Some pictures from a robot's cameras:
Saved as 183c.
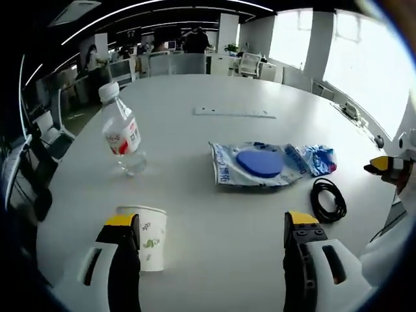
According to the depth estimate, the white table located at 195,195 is 23cm from the camera.
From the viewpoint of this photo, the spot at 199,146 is 31cm away.
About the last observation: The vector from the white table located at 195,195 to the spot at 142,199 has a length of 10cm.
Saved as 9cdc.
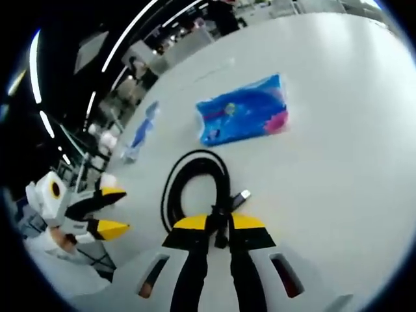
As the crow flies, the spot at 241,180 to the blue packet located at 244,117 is 8cm.
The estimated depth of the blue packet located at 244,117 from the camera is 18cm.
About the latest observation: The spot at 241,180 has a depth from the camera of 14cm.
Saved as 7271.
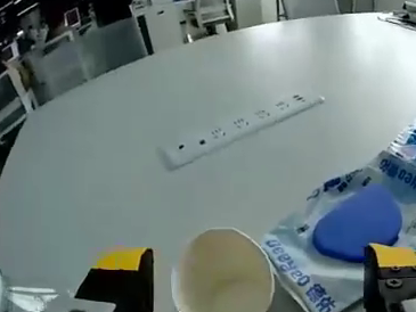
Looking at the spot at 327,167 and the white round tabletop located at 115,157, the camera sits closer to the spot at 327,167.
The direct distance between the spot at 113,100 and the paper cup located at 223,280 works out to 53cm.
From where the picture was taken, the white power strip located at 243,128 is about 38cm away.
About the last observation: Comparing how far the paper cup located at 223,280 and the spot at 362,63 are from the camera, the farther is the spot at 362,63.
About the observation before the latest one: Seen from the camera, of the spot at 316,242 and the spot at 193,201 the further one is the spot at 193,201.
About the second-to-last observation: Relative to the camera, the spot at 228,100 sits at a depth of 19cm.
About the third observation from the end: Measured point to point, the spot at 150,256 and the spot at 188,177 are 16cm apart.
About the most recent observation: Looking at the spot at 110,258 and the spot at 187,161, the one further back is the spot at 187,161.
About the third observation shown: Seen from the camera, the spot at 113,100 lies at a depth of 57cm.
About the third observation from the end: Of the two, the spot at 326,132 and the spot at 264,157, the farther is the spot at 326,132.
